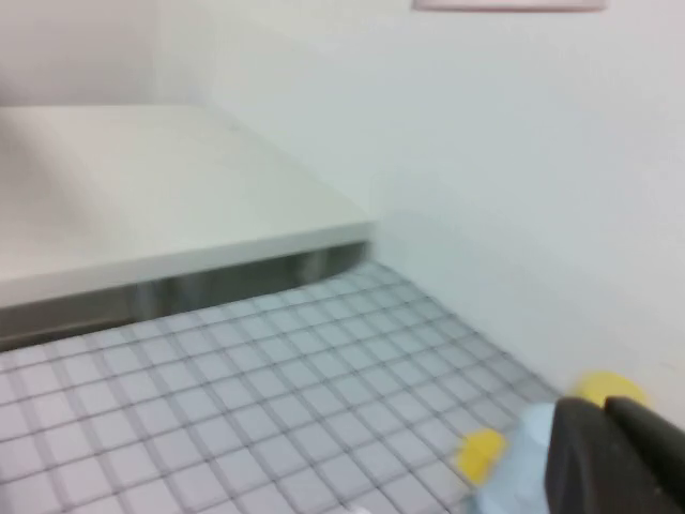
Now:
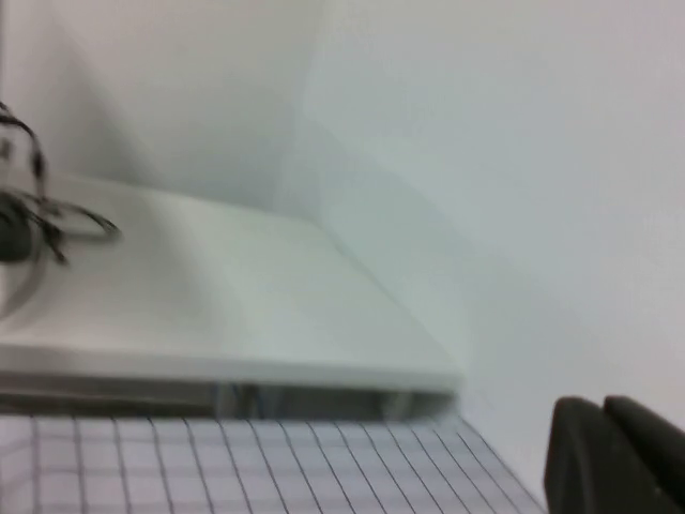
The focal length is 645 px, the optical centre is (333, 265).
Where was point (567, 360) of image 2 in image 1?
[468, 181]
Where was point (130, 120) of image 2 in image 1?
out of view
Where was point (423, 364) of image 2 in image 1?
[334, 222]
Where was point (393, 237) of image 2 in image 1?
[279, 99]
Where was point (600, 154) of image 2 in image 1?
out of view
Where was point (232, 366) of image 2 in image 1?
[136, 269]
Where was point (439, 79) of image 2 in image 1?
out of view
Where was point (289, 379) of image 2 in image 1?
[200, 268]
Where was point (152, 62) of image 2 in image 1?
out of view
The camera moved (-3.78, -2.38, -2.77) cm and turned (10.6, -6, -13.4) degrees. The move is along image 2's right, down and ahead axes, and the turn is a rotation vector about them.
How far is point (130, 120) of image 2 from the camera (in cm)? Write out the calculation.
Match in image 1: out of view, so can't triangulate
Depth ≈ 124.7 cm
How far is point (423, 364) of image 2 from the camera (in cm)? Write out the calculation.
Match in image 1: (334, 222)
Lens distortion: small
Without the rotation = (334, 222) rotated by (-10.6, 6, 13.4) degrees = (398, 350)
Parallax in x = 398 - 423 = -25 px
Pixels from centre = 398 - 333 = 65 px
Depth = (focal length · move right - pixels from centre · move ahead) / parallax = (645 · (-3.78) - 65 · (-2.77)) / (-25) = (-2438.1 - (-180.05)) / (-25) = -2258.05 / (-25) = 90.3 cm
